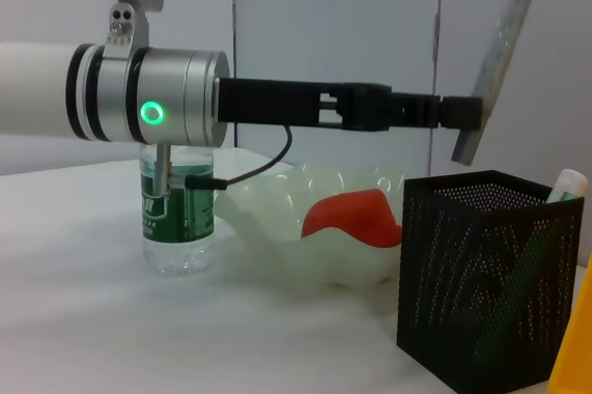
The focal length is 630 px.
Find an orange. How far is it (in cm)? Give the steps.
Location: (358, 213)
Endpoints: (305, 218), (394, 218)
Apparent size = 394 − 305 = 89 px
True size ≈ 7.3 cm
Depth = focal length × true size ÷ apparent size = 630 × 7.3 ÷ 89 = 51.7 cm
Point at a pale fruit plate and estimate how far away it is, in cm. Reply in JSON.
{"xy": [285, 228], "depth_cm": 59.7}
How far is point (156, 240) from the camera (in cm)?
50.9
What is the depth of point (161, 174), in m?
0.410
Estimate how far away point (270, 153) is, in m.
0.941
